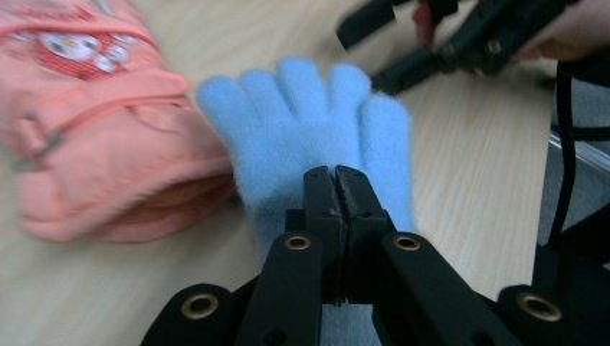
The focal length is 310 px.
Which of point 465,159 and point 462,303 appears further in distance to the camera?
point 465,159

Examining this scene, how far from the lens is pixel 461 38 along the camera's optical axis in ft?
0.568

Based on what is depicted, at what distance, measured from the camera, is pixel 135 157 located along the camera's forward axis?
12.7cm

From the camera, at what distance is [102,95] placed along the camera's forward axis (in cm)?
13.9

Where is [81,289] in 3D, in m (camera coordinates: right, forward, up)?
(-0.106, 0.146, -0.055)

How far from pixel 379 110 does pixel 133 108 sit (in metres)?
0.113

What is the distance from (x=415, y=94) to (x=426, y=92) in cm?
1.1

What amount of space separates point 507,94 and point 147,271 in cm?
30.1

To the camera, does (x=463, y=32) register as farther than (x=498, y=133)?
No

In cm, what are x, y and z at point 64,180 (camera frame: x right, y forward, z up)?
(-9.6, 12.3, -0.3)

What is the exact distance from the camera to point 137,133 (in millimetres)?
131

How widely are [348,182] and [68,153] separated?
113 millimetres

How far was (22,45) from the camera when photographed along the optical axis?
0.142 m

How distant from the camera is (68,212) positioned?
0.124 metres

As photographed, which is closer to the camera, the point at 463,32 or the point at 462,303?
the point at 462,303

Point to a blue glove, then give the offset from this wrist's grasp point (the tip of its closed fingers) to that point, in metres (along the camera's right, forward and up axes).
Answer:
(310,123), offset (-0.007, 0.024, 0.029)

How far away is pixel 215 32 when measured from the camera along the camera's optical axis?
0.237 m

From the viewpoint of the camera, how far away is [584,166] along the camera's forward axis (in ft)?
3.871
